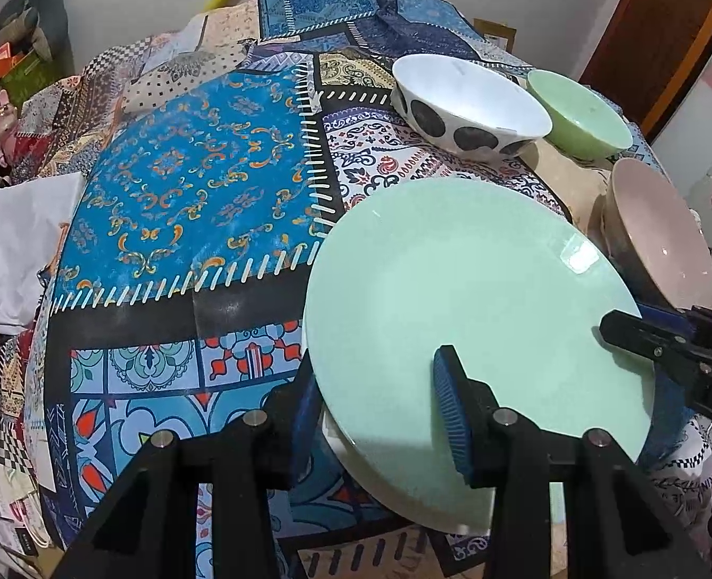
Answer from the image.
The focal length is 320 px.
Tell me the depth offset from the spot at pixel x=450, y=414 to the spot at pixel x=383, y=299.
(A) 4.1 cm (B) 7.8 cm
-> A
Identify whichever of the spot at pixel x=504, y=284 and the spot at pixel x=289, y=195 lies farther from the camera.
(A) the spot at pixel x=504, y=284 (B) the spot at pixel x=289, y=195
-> B
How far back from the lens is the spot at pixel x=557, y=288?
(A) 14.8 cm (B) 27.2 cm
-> A
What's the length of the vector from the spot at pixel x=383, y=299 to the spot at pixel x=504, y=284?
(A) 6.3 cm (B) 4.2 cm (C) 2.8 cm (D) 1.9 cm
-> A
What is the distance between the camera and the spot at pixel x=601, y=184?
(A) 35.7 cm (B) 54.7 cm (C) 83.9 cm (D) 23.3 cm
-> D
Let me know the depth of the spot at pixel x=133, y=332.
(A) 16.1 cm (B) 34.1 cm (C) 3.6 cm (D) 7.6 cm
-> A
